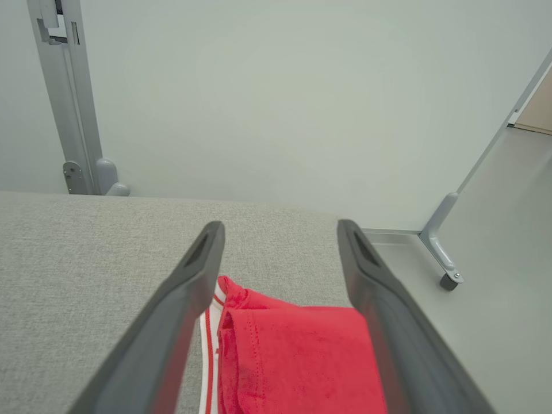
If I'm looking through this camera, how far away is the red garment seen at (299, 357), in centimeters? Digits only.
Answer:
20.3
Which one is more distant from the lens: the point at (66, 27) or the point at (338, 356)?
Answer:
point at (66, 27)
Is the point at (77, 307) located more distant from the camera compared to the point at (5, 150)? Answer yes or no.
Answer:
No
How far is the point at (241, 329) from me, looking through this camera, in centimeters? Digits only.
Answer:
19.4
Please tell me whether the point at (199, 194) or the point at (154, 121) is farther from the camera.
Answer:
point at (199, 194)
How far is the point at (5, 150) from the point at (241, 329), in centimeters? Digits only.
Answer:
66.2
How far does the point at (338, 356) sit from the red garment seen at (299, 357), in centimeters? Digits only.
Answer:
3.2
